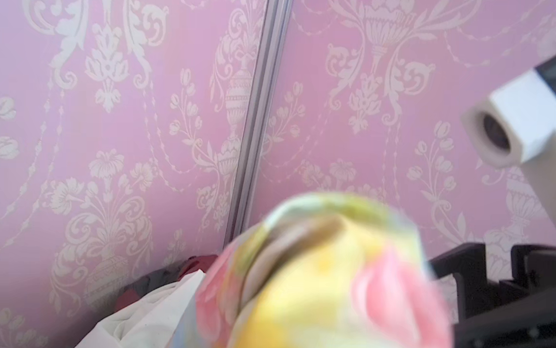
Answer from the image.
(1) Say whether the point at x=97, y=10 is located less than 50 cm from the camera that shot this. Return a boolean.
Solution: true
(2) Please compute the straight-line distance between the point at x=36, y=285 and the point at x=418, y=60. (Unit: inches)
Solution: around 24.9 in
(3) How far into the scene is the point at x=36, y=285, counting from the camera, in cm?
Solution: around 39.8 cm
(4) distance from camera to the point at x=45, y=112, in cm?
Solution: around 35.2 cm
